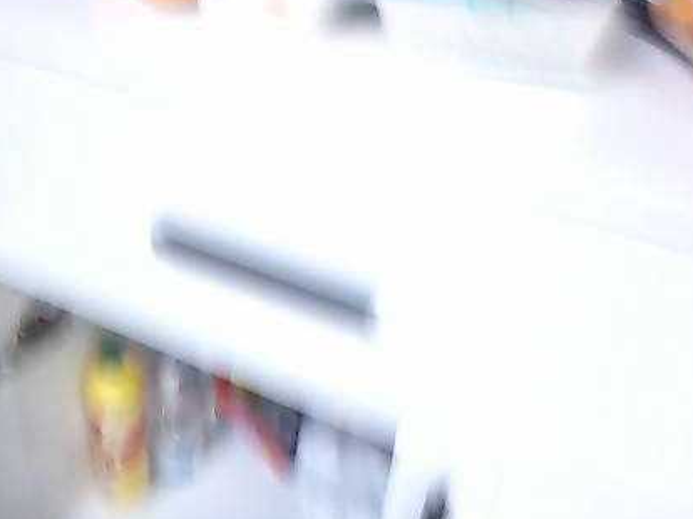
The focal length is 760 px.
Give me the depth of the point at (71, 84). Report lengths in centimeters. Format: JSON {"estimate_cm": 45.3}
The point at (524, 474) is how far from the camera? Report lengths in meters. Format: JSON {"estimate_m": 0.437}
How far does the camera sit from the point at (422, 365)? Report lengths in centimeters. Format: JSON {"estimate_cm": 43.1}
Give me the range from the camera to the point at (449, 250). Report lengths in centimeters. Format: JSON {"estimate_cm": 38.5}
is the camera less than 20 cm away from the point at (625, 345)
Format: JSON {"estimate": false}
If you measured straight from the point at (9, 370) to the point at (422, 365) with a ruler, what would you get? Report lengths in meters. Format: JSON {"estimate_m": 0.416}
